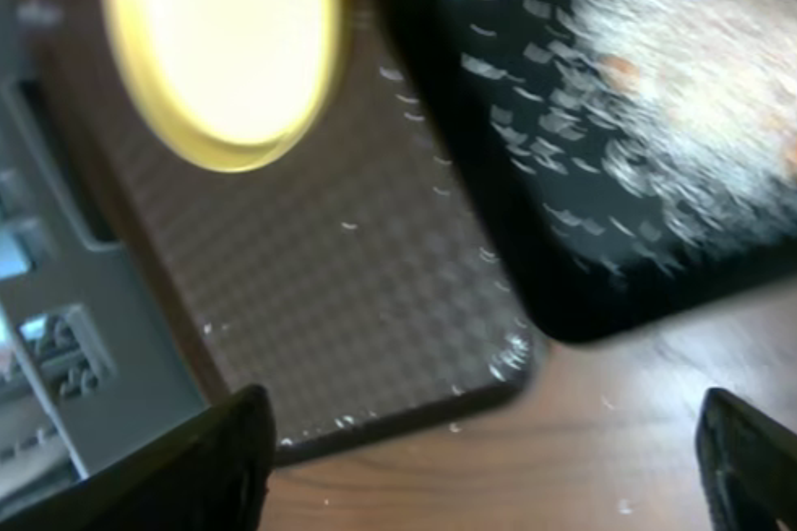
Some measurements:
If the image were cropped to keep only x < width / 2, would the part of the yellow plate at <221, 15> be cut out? No.
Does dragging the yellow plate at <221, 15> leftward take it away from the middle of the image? Yes.
